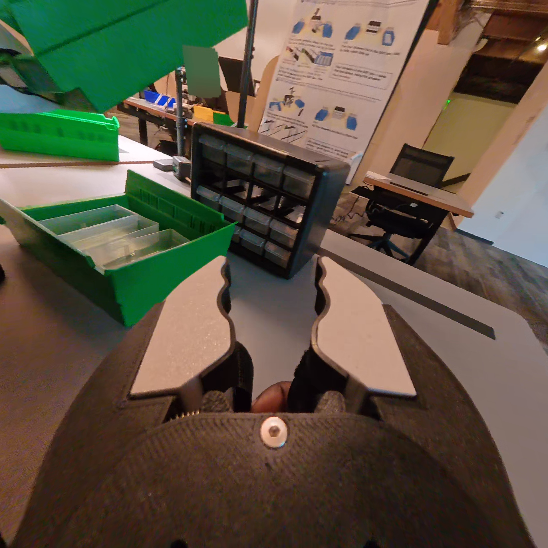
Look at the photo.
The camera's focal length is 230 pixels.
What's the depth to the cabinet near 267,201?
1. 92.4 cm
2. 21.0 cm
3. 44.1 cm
3. 44.1 cm
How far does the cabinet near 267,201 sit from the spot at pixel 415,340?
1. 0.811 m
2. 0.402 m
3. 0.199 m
2. 0.402 m
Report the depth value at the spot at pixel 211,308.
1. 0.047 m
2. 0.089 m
2. 0.089 m
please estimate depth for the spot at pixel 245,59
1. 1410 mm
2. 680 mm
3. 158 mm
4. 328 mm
1. 1410 mm
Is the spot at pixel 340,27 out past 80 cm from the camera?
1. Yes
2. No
2. No
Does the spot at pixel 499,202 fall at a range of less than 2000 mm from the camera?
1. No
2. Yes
1. No
